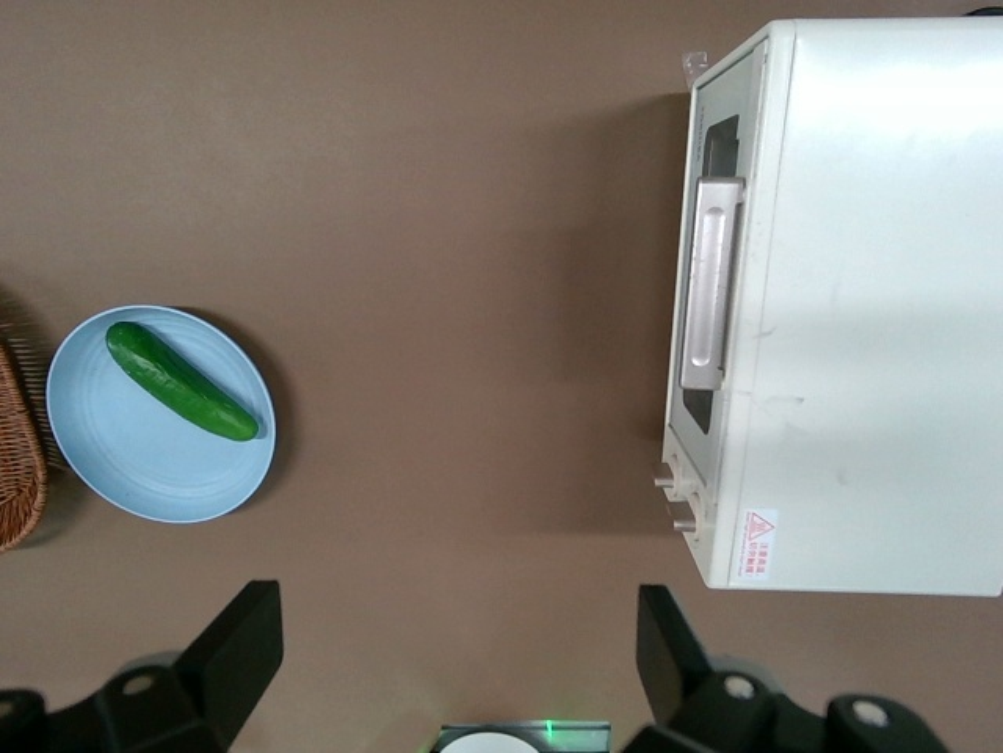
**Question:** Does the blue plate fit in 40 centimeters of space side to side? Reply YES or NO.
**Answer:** YES.

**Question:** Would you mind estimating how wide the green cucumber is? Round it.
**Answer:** 4 centimeters.

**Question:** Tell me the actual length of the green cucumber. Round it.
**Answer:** 16 centimeters.

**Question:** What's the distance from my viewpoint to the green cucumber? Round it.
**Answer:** 56 centimeters.

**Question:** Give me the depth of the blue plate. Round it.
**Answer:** 62 centimeters.

